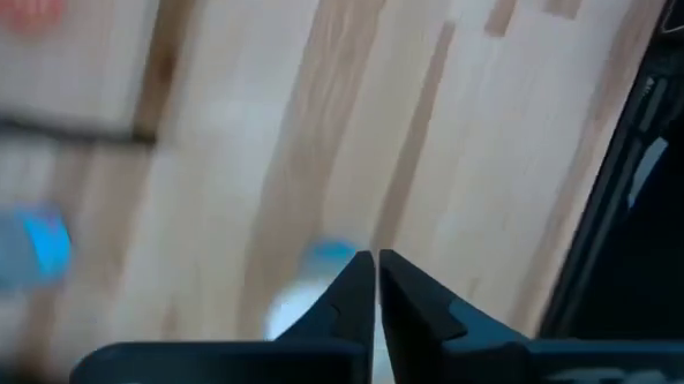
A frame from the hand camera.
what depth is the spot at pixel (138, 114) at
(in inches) 11.3 in
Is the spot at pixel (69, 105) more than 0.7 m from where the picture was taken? No
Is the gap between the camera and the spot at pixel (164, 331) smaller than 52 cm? Yes
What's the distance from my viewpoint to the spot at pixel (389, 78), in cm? 28.2 cm
